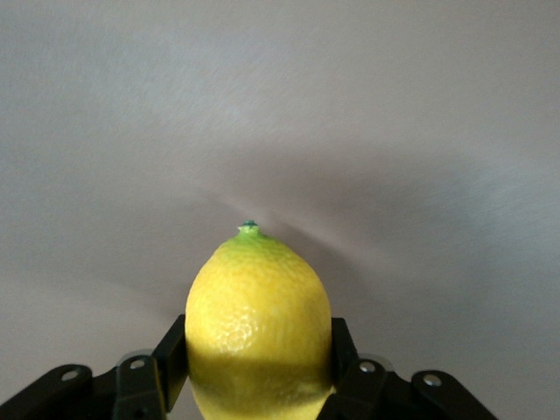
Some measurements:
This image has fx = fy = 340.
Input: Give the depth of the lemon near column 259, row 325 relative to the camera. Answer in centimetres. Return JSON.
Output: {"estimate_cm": 11.5}
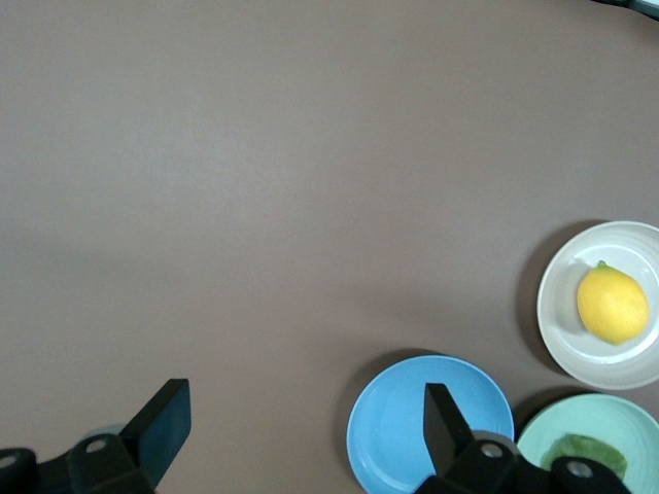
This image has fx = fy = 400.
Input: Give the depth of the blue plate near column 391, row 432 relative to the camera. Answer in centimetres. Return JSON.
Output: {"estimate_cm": 48.2}
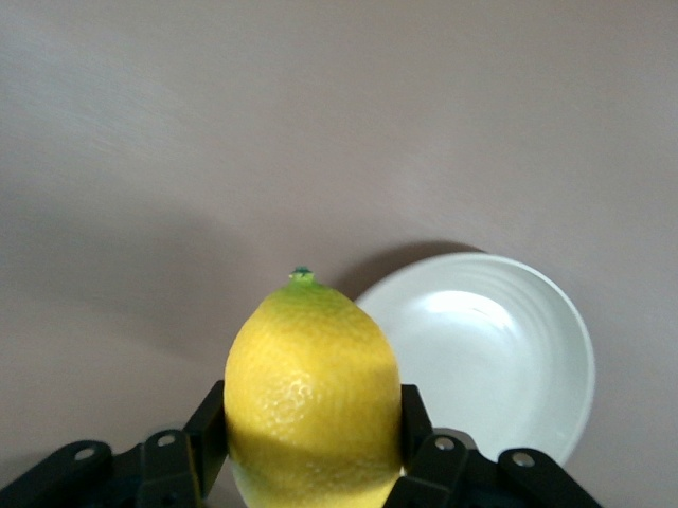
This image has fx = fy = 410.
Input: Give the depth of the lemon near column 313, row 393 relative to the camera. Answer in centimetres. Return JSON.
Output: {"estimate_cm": 11.5}
